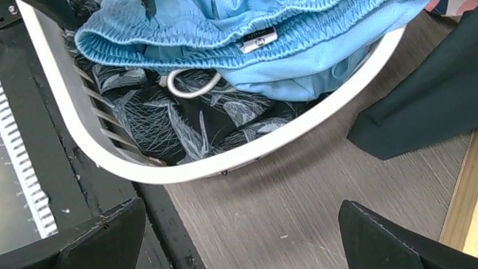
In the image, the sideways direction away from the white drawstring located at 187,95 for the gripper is right.
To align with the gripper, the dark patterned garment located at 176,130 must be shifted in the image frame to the right.
